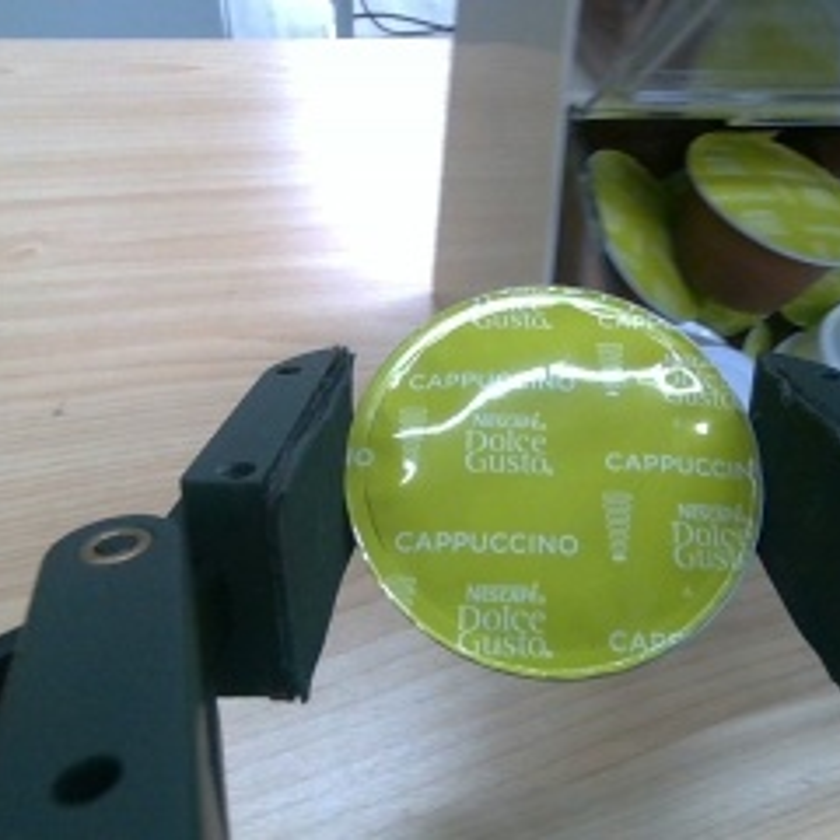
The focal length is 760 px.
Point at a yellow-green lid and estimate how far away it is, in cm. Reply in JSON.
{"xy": [551, 481], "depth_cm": 8.5}
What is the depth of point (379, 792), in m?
0.18
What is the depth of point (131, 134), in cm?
36.5
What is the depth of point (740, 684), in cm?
21.6
